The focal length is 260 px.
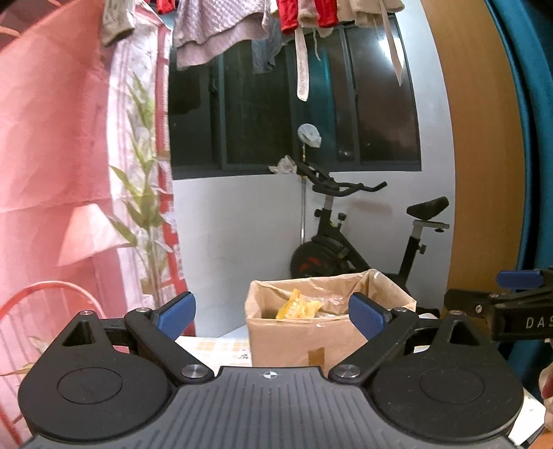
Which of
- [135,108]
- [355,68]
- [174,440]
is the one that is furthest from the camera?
[355,68]

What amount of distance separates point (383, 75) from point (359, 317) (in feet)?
6.096

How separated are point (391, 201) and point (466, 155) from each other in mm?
797

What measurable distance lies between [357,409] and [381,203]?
1.648m

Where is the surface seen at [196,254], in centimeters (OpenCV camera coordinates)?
(-39.9, 10.6, 135.2)

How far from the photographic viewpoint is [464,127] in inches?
26.05

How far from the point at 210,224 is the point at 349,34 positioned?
1.759 metres

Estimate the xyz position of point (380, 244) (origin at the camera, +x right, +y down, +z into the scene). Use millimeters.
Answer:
(711, 61, 1577)

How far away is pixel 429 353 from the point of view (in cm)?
6.0

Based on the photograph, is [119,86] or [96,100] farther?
[119,86]

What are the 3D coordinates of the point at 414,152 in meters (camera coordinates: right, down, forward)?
(0.880, -0.505, 1.350)

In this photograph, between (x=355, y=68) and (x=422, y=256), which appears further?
(x=355, y=68)

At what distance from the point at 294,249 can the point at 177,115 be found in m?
1.226

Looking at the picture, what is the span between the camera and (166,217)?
2.919 feet

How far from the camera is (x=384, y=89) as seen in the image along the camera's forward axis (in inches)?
56.09

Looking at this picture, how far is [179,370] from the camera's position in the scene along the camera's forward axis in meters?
0.060

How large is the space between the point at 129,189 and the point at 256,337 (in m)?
0.557

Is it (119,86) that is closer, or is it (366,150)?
(119,86)

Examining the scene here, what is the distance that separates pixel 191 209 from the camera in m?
1.309

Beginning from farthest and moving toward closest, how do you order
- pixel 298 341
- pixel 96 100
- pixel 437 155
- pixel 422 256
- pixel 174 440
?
pixel 422 256
pixel 437 155
pixel 96 100
pixel 298 341
pixel 174 440

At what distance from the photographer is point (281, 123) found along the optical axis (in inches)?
74.91

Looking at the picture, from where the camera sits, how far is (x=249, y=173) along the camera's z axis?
1.662 meters

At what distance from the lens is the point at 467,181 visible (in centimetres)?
70.2
